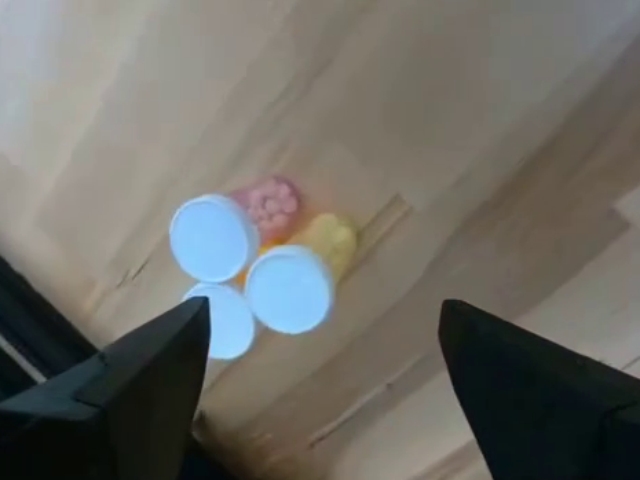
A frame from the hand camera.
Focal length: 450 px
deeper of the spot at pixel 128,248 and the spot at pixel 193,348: The spot at pixel 128,248.
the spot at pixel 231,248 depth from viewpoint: 13.9cm.
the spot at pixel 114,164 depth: 20.9cm.
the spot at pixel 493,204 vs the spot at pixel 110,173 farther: The spot at pixel 110,173.
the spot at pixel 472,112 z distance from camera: 16.8cm.
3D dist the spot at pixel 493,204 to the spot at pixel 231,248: 10.3cm.
